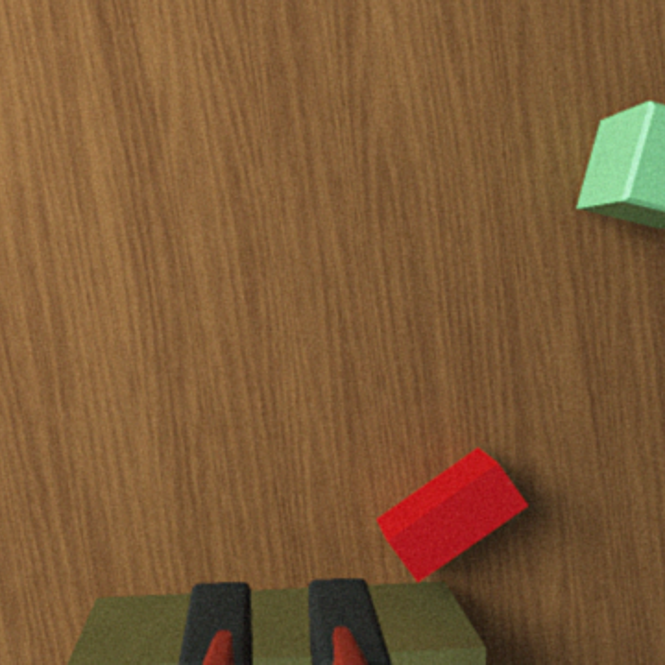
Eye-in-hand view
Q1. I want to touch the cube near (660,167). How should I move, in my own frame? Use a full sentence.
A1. The gripper-frame move from the fingertips to the cube near (660,167) is 0.132 metres right, 0.085 metres up and 0.128 metres forward.

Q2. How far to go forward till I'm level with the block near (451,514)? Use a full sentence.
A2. Projected onto the approach axis, the distance from the fingertips to the block near (451,514) comes to 0.133 metres.

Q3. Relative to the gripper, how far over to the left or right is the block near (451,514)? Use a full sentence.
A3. The left-right offset of the block near (451,514) with respect to the end effector is 0.068 metres right.

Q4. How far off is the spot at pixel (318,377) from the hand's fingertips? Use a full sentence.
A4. Distance from the claw tips to the spot at pixel (318,377) is estimated at 0.157 metres.

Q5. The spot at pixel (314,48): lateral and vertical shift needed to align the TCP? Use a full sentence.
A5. To point right at the spot at pixel (314,48), I need to shift 0.018 metres right and 0.131 metres up.

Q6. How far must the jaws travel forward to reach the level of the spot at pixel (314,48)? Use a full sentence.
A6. The fingertips would draw level with the spot at pixel (314,48) after a forward move of 0.162 metres.

